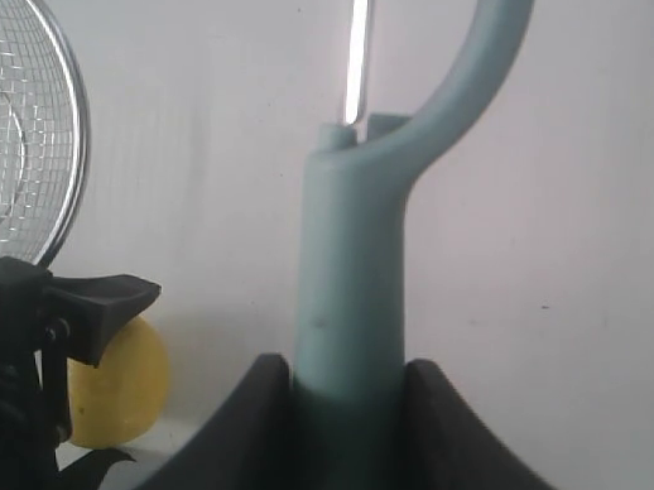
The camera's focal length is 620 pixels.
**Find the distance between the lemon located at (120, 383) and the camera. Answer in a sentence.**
I'd say 29.0cm.

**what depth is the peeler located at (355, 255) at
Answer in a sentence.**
It's roughly 10.3cm from the lens.

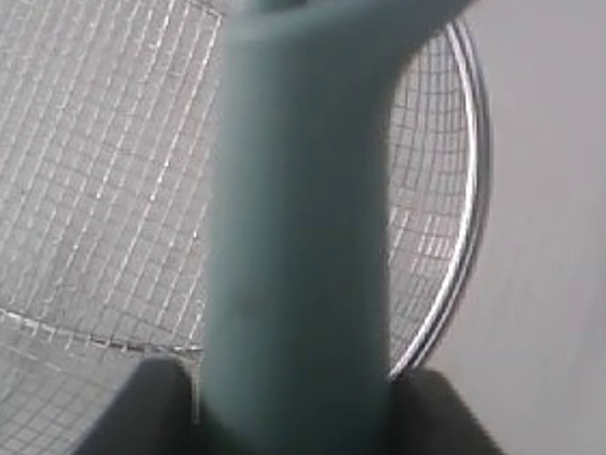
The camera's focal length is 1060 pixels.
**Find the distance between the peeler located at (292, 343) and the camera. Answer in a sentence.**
I'd say 10.2cm.

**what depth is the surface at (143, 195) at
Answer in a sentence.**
It's roughly 36.6cm from the lens.

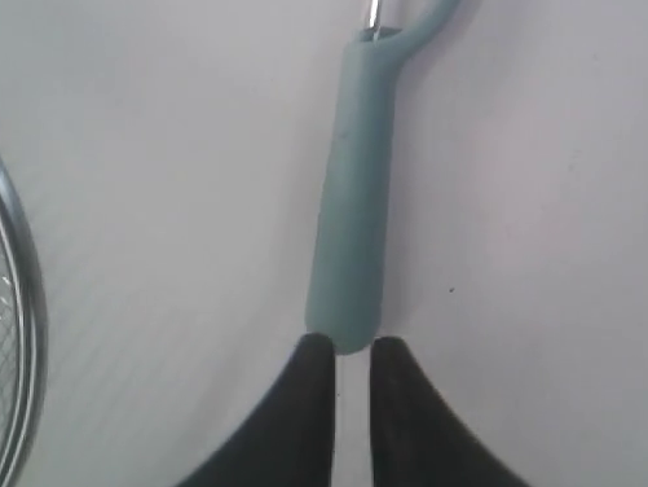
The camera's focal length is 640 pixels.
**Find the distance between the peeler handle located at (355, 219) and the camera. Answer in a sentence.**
I'd say 19.4cm.

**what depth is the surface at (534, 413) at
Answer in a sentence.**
It's roughly 9.5cm from the lens.

